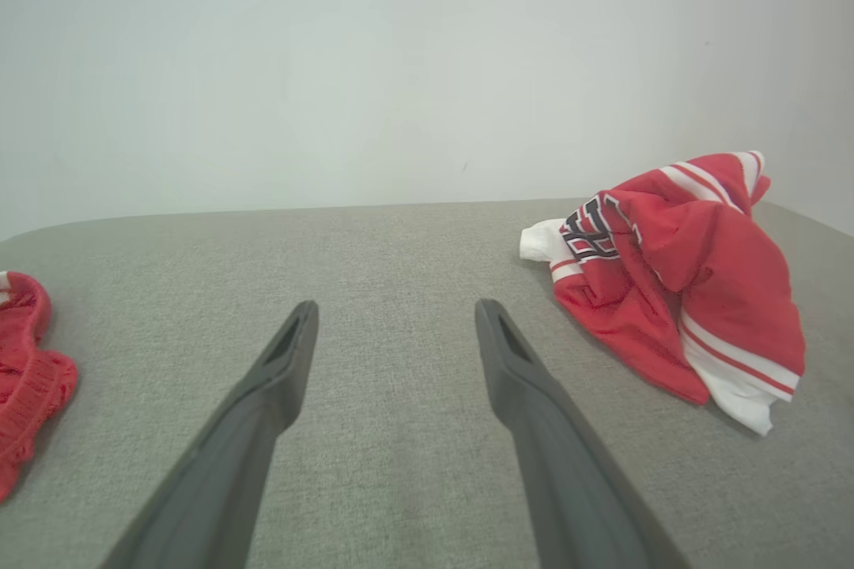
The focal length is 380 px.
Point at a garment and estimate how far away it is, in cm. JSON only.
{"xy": [685, 276], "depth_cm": 21.6}
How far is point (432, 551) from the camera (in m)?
0.163
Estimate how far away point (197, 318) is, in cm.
26.6
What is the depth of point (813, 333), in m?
0.277
